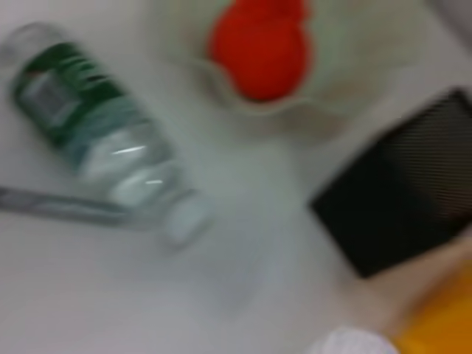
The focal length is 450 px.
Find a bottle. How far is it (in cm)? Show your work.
Pixel: (116, 147)
Opposite edges: (71, 165), (135, 102)
Apparent size = sqrt((135 - 71)^2 + (165 - 102)^2) = 90 px
Real size: about 5.6 cm
Depth = focal length * real size / apparent size = 450 * 5.6 / 90 = 28.0 cm
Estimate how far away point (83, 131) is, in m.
0.270
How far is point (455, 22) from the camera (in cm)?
42.5
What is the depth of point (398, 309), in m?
0.316
